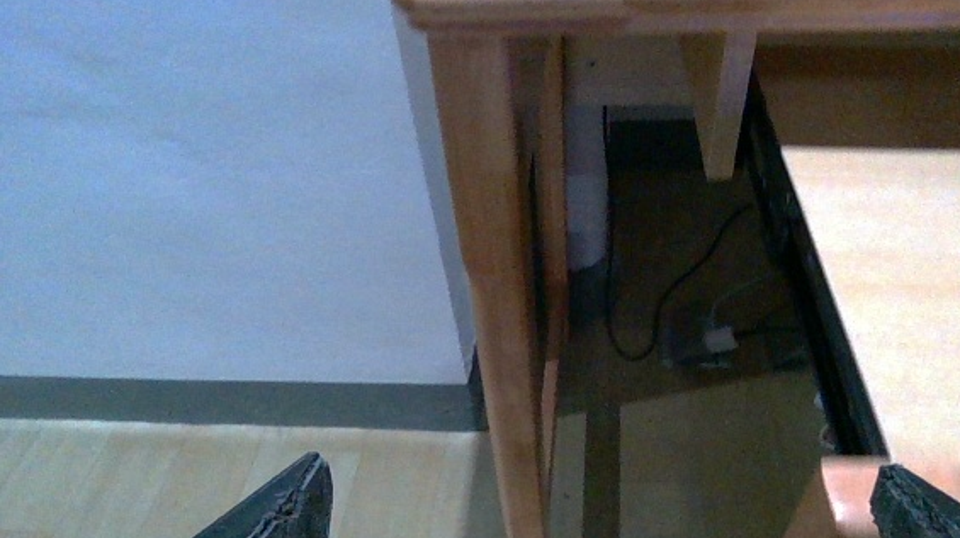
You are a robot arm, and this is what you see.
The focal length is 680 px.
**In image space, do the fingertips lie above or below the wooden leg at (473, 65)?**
The fingertips appear below the wooden leg at (473, 65) in the photo.

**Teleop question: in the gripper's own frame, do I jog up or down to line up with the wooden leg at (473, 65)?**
Go up.

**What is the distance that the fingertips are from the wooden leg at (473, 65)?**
I'd put it at 0.255 m.

